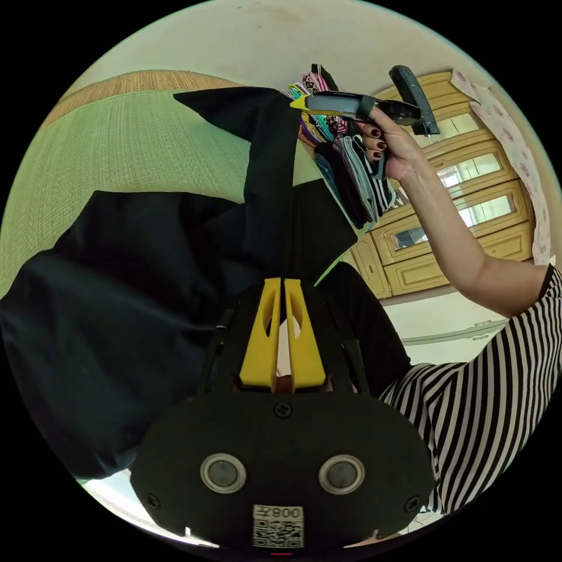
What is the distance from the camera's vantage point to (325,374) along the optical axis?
0.064 m

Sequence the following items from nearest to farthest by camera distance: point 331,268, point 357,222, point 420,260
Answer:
point 331,268 → point 357,222 → point 420,260

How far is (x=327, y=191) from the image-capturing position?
0.623 m

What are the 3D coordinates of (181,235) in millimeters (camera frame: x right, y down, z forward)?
(-143, -70, 199)

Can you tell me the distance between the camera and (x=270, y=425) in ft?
0.138

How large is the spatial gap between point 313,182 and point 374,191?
0.306m

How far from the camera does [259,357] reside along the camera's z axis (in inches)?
2.76

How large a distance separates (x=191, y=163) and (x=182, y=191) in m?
0.083

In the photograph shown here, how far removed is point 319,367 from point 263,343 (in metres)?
0.029

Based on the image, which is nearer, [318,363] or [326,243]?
[318,363]

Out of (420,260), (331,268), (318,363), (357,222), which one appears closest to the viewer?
(318,363)

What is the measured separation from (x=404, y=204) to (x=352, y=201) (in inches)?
40.93

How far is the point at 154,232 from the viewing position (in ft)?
0.582

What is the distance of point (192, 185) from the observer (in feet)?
0.827

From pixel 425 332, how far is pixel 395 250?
107.4cm

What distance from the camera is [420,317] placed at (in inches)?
57.20

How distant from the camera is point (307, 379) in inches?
2.44

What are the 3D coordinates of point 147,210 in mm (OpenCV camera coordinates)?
(-195, -108, 174)

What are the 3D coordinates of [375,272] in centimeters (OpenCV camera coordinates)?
(105.3, -14.9, 169.3)

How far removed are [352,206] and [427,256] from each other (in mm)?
1245

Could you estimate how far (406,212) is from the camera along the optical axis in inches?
46.98

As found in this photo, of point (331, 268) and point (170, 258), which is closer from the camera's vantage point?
point (170, 258)

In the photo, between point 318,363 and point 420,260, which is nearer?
point 318,363
